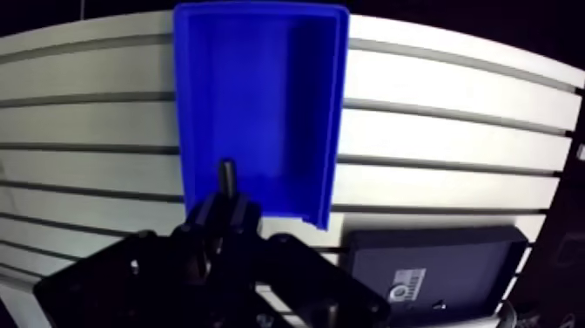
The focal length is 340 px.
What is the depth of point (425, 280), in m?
0.35
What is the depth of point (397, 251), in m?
0.33
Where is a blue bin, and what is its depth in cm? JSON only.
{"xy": [260, 51], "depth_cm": 25.1}
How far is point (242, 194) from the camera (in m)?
0.18
